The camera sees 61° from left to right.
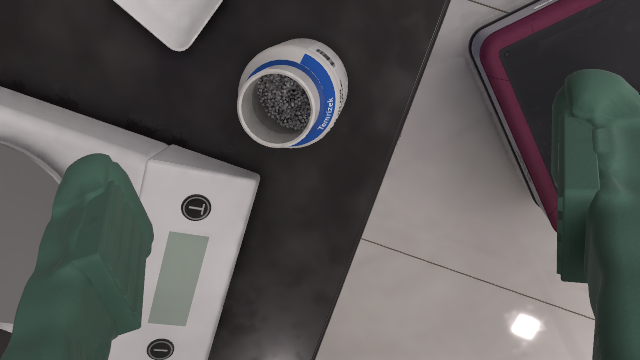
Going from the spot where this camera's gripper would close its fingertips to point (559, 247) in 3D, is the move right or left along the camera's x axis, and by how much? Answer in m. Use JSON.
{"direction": "right", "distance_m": 0.040}

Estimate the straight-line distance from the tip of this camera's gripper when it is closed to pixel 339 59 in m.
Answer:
0.260

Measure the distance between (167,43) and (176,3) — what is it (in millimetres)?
32

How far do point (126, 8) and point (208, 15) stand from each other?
0.196 ft

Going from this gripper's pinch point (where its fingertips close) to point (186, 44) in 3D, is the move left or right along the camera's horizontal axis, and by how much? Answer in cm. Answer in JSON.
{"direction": "left", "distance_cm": 9.8}

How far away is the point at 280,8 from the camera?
0.390 metres

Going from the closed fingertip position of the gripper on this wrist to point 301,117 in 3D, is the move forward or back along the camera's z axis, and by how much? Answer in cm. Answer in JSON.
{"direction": "forward", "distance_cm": 25.5}

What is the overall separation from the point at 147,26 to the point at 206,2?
1.77 inches

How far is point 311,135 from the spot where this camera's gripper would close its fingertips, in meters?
0.210

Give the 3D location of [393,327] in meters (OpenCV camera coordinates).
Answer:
(0.192, 0.386, 1.431)

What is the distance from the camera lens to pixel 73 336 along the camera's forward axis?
0.096 m

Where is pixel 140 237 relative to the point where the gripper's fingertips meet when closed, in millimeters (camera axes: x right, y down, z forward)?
(-49, 19, 2)

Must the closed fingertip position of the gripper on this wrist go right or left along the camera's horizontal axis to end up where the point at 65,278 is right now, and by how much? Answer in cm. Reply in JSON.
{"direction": "left", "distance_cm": 5.2}

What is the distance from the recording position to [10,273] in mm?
414

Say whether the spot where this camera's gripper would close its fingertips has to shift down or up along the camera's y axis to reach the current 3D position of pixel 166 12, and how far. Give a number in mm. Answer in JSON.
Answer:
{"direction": "up", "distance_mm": 117}

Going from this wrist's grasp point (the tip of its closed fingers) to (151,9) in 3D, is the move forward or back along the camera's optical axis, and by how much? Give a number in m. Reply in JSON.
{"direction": "forward", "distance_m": 0.259}

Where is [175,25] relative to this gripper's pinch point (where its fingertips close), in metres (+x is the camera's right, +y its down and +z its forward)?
(-0.108, -0.108, 0.262)

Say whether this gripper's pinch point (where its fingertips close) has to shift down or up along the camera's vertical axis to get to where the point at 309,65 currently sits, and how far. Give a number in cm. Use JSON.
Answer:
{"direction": "up", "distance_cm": 6.5}

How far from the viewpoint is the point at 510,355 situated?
4.623 ft

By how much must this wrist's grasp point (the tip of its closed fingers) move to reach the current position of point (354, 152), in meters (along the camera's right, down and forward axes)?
(0.023, -0.017, 0.280)
